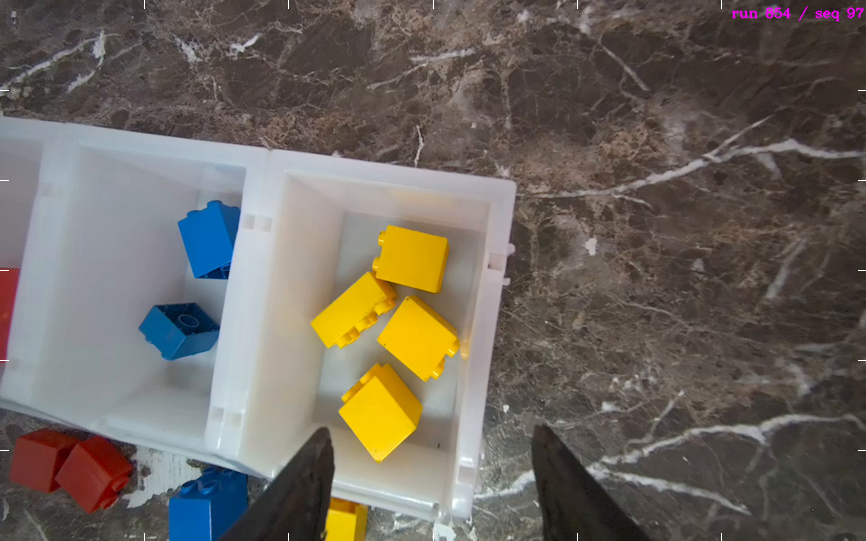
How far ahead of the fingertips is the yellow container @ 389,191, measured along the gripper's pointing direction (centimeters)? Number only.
9.0
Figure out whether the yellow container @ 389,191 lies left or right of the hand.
left
